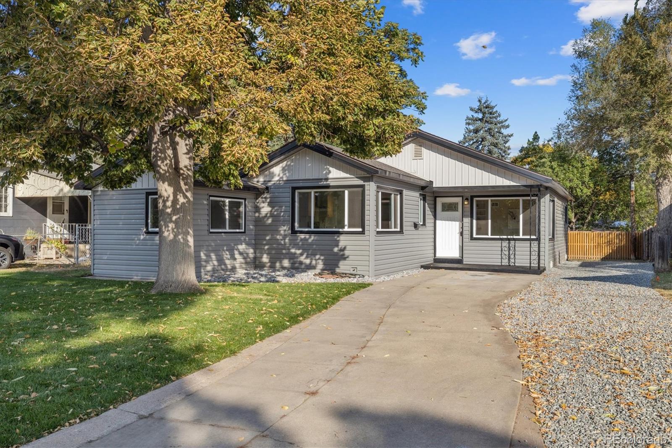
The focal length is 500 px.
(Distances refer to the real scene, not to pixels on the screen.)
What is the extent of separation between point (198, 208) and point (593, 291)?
33.2 ft

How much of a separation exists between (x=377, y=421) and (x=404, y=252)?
11.7m

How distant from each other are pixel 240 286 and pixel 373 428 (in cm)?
813

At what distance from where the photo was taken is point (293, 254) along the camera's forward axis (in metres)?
15.4

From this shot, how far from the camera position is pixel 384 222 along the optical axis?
48.4 ft

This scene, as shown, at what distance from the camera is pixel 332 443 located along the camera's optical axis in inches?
145

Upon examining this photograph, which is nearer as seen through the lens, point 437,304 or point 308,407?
point 308,407

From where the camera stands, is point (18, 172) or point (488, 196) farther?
point (488, 196)

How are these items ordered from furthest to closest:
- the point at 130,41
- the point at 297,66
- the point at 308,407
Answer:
the point at 297,66, the point at 130,41, the point at 308,407

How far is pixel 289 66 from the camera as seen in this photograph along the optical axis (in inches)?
390

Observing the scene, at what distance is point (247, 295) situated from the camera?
10.2 metres

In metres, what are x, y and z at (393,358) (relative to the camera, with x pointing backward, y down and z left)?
(-6.00, 1.59, -0.68)

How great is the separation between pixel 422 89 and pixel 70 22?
770 inches

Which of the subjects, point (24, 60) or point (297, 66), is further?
point (297, 66)

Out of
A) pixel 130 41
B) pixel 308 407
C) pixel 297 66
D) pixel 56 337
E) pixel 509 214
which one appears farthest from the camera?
pixel 509 214

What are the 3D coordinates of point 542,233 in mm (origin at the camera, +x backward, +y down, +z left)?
(-15961, 286, -6540)

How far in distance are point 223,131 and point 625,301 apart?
826cm

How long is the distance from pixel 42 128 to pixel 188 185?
3362 millimetres

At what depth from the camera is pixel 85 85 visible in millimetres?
7285

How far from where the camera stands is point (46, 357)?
5566mm

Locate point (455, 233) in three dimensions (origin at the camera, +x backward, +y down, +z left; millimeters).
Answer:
(-17641, 330, -4161)

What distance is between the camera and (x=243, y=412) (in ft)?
13.9

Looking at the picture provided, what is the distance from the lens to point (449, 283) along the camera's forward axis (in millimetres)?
12594
